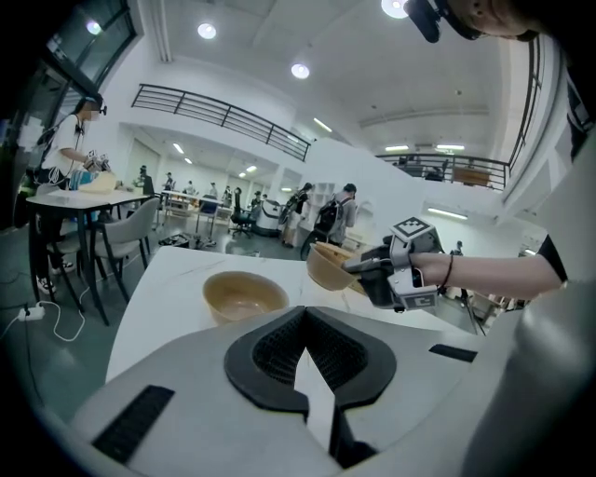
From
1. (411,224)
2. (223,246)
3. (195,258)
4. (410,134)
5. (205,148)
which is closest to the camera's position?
(411,224)

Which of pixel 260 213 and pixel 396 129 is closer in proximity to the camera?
pixel 260 213

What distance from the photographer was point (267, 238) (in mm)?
3951

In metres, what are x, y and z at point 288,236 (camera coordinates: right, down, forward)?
(-0.371, -0.041, 3.692)

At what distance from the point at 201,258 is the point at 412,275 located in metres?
0.445

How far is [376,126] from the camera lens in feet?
17.146

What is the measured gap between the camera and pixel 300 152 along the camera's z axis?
5010 millimetres

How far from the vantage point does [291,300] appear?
0.945 ft

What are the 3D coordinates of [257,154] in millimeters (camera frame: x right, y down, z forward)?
(-1426, -2662, 4003)

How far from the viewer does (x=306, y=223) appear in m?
3.575

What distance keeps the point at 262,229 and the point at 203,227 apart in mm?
1542

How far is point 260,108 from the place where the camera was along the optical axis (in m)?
3.661

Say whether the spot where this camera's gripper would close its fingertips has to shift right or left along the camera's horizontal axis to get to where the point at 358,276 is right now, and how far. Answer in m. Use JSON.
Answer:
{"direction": "right", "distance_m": 0.103}

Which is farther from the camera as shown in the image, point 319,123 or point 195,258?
point 319,123

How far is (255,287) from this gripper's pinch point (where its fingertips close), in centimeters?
14.4

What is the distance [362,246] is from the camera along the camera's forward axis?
2.484 meters

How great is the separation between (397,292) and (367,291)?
0.076m

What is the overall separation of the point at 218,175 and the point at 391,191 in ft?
23.387

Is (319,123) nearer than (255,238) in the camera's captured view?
No

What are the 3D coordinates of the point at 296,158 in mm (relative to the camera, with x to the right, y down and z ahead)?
(-209, -2873, 4743)

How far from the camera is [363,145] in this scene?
6422 millimetres

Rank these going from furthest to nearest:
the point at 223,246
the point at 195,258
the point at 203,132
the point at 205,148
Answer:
the point at 205,148 > the point at 203,132 > the point at 223,246 > the point at 195,258

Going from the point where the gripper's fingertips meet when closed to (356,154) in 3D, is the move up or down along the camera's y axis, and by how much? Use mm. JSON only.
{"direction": "up", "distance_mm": 2144}

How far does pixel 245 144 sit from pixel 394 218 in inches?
177.07

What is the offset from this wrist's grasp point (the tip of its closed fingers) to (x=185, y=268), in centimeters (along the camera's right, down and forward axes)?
(-25.6, 1.3, 13.7)

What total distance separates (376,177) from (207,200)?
352.0cm

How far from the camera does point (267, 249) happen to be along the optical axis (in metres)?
2.987
